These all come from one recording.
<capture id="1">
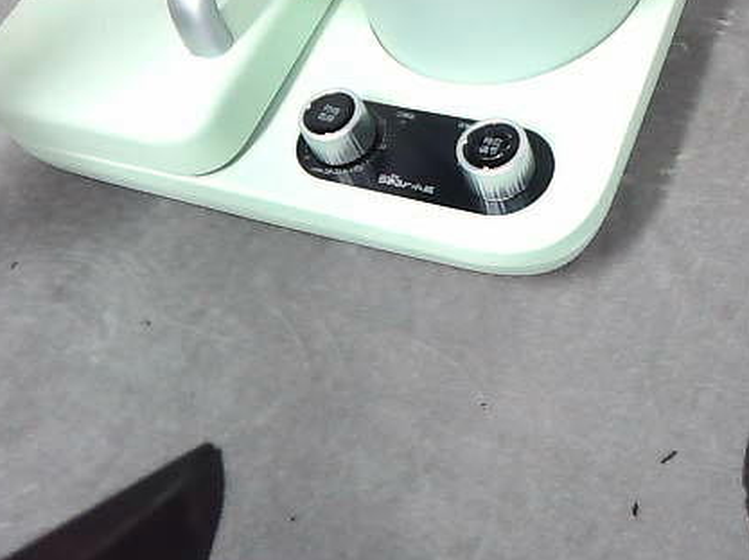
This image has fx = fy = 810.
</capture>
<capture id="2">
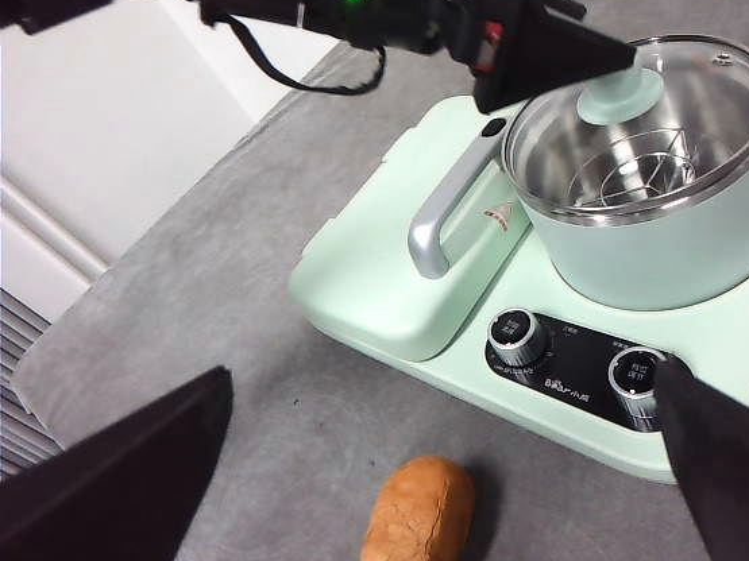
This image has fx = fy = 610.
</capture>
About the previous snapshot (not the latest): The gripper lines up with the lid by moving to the left.
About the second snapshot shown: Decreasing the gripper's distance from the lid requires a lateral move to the right.
